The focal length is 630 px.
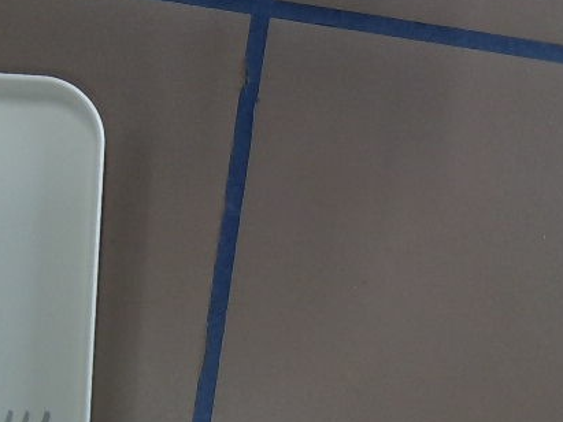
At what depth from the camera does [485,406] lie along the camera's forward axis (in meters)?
0.367

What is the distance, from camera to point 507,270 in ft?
1.209

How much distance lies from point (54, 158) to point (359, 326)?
193 mm

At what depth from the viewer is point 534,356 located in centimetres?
37.0

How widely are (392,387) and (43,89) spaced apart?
0.833 feet

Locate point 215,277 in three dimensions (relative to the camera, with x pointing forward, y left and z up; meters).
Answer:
(0.351, 0.037, -0.037)

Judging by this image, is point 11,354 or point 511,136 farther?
point 511,136

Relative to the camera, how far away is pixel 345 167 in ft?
1.178

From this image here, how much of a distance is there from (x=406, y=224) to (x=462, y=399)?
0.106m

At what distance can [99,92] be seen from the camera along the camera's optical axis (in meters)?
0.345

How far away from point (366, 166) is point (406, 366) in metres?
0.116

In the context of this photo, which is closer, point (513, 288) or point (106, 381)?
point (106, 381)

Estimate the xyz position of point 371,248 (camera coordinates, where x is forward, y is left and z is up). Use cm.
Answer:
(36.0, -5.1, -2.1)

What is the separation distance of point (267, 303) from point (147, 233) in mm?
78

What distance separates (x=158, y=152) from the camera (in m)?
0.348

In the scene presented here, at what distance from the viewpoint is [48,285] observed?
340mm

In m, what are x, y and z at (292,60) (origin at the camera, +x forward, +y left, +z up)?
(0.357, -0.006, 0.084)

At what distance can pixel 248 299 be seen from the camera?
35.3cm

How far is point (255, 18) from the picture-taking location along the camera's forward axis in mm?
355

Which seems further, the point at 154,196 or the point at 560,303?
the point at 560,303

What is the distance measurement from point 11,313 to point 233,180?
14.2 cm
